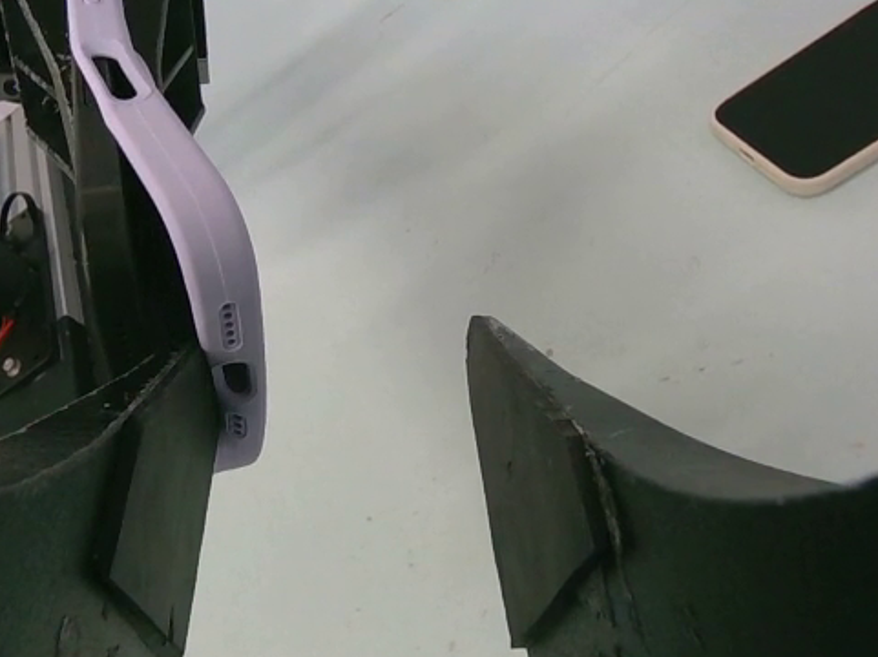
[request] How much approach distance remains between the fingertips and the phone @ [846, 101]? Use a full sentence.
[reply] Only counting the approach direction, the phone @ [846, 101] is forward of the fingertip plane by 19.6 cm.
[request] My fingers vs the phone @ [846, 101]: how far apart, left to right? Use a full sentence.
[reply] The left-right offset of the phone @ [846, 101] with respect to the end effector is 24.6 cm right.
